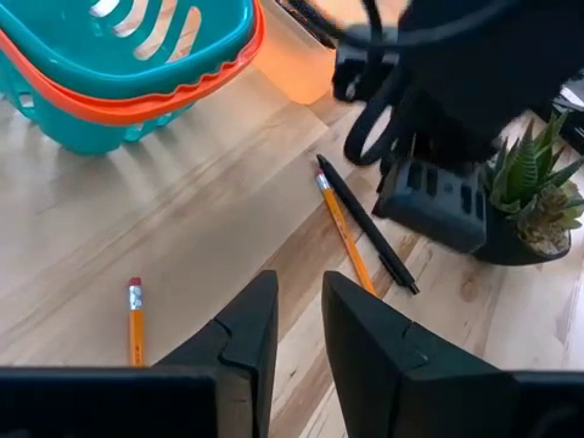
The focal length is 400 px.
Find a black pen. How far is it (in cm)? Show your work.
Position in the image: (396, 268)
Edges: (316, 156), (414, 294)
Size in pixels = sqrt((414 - 316)^2 + (294 - 156)^2) = 169 px
Actual size: about 14.9 cm
Depth = focal length * actual size / size in pixels = 400 * 14.9 / 169 = 35.3 cm
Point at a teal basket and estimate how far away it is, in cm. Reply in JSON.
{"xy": [66, 38], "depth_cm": 32.3}
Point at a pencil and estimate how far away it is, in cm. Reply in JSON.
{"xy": [336, 213], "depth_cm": 33.9}
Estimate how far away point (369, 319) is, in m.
0.075
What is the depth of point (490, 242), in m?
0.358
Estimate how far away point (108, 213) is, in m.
0.261
